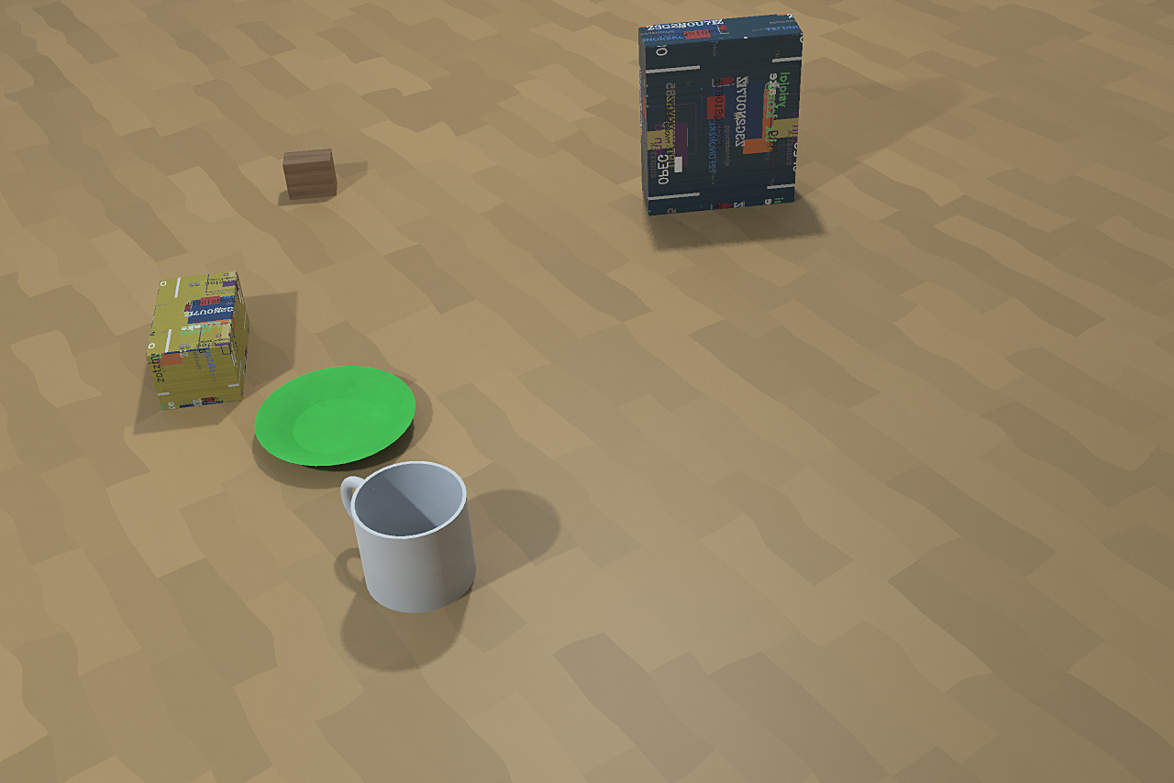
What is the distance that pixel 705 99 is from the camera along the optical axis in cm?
147.4

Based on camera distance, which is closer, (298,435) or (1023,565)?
(1023,565)

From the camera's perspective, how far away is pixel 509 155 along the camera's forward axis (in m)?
1.69

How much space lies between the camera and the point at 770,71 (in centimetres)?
146.2

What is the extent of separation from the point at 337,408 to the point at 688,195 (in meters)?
0.49

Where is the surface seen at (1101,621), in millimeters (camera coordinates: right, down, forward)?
(394, 176, 1042)

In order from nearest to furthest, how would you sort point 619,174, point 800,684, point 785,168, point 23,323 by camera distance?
point 800,684
point 23,323
point 785,168
point 619,174

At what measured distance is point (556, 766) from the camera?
95.8 centimetres

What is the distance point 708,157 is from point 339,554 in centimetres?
64.8

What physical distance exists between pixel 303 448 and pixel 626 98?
2.545ft

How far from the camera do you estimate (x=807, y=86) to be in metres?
1.80

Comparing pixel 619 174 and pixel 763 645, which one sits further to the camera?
pixel 619 174

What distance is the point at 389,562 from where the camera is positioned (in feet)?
3.44

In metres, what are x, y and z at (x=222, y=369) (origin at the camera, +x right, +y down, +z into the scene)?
(-0.346, -0.021, 1.287)

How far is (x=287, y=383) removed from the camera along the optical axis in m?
1.30

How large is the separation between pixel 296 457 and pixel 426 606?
22.2 centimetres

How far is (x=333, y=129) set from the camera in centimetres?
176.6
